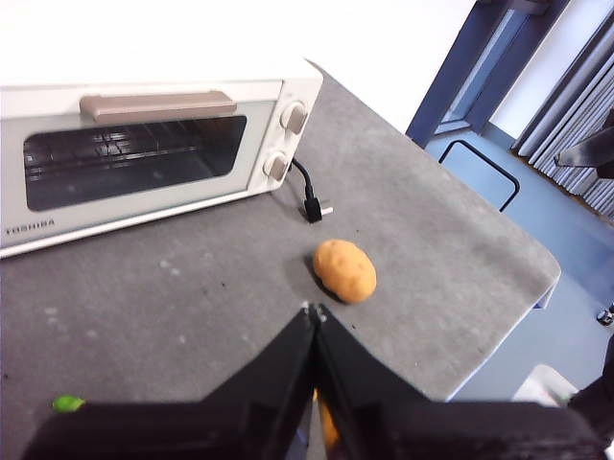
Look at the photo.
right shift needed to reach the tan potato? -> Yes
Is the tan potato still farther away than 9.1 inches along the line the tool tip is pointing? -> Yes
